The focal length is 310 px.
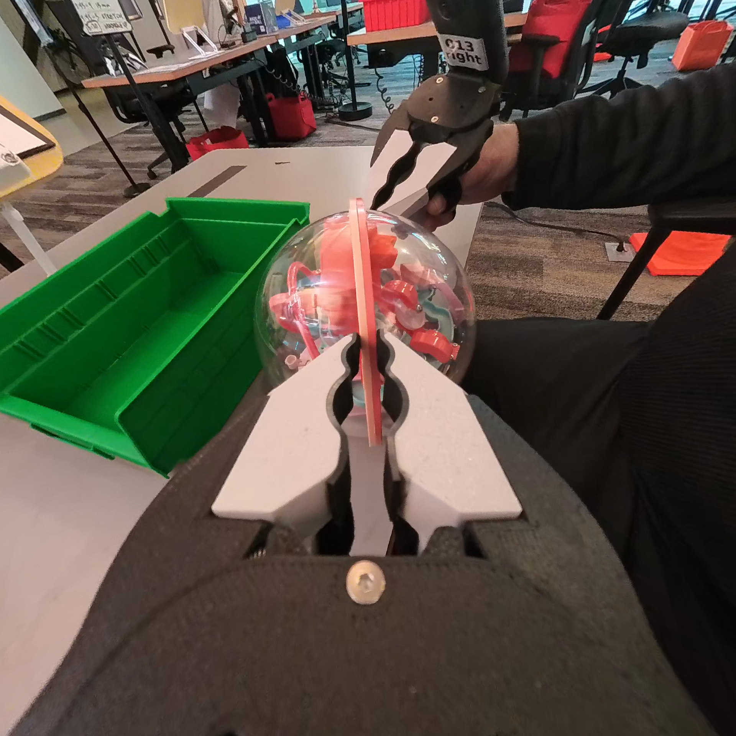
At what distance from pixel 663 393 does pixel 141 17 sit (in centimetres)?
424.6

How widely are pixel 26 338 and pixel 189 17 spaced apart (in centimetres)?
291.0

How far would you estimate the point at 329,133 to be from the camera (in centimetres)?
312.9

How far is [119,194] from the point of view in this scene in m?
2.713

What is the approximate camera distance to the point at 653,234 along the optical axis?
60.7 cm

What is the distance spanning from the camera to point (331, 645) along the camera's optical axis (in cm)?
4.3

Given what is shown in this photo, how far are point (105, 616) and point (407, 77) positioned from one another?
543.0 centimetres

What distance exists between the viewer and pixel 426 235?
17.8 cm

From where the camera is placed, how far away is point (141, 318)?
388 millimetres

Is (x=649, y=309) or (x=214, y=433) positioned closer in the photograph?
(x=214, y=433)

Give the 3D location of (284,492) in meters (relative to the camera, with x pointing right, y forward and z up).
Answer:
(-0.018, 0.067, -0.027)

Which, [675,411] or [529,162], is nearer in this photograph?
[675,411]

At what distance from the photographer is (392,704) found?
0.125 ft

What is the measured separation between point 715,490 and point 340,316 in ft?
0.710

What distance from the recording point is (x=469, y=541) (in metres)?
0.060

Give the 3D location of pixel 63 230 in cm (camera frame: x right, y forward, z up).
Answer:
(-233.3, 236.5, 105.0)

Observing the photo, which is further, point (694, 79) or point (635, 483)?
point (694, 79)

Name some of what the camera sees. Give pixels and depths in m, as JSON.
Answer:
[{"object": "grey table", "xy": [59, 538], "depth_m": 0.249}, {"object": "maze ball", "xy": [366, 303], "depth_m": 0.134}, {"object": "green bin", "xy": [131, 318], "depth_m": 0.378}]
